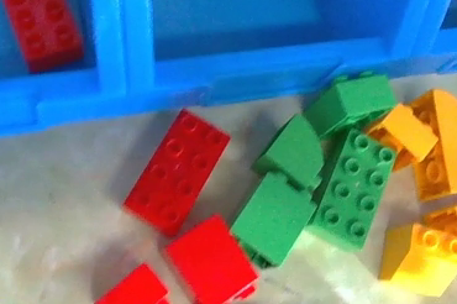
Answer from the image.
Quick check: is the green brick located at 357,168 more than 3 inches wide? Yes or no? no
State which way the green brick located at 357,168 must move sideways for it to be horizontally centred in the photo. left
